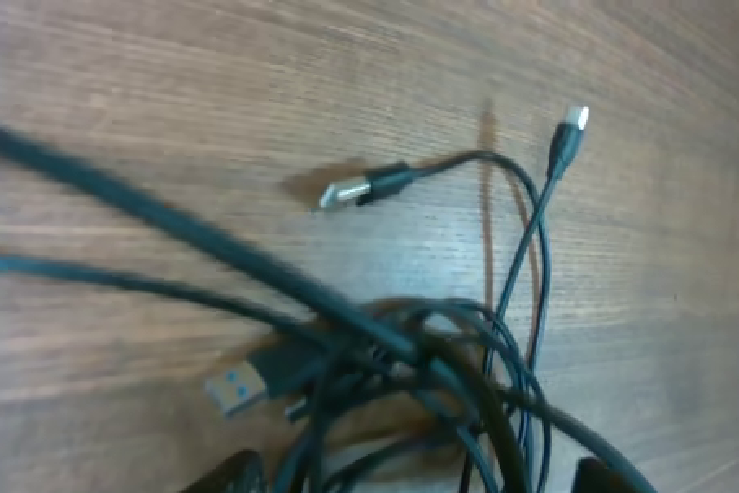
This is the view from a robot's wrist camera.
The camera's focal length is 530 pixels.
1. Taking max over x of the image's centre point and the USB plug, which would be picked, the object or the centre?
The centre.
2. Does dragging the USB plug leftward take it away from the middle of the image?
Yes.
